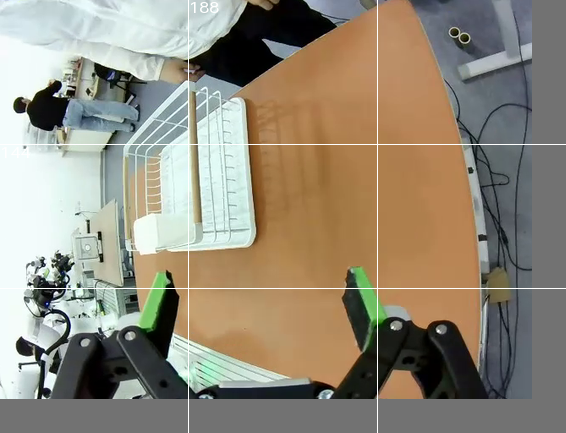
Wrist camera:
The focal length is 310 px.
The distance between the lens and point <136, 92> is 3.67 m.
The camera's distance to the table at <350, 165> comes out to 0.44 m.
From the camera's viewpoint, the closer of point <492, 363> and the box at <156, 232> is the box at <156, 232>.
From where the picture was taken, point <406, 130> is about 0.37 m away.
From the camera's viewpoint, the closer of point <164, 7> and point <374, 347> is point <374, 347>.
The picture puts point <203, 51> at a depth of 0.79 m.
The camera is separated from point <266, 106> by 0.59 m.
